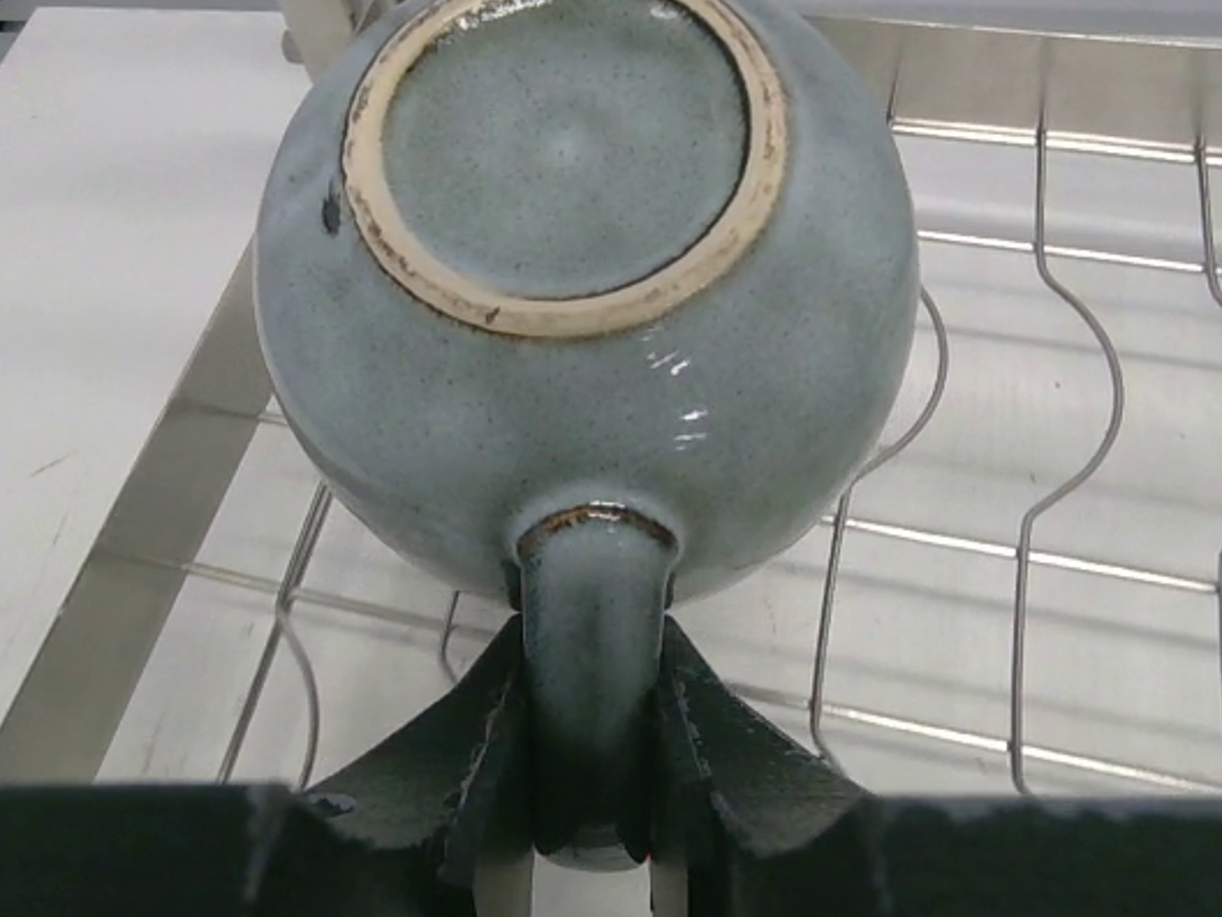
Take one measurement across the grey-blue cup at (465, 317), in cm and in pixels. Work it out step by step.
Physical span ≈ 8.5 cm
Opposite edges: (262, 203), (819, 516)
Apparent span = √((819 - 262)² + (516 - 203)²) = 639 px
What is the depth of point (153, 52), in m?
0.362
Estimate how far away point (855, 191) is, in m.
0.113
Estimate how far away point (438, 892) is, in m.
0.054
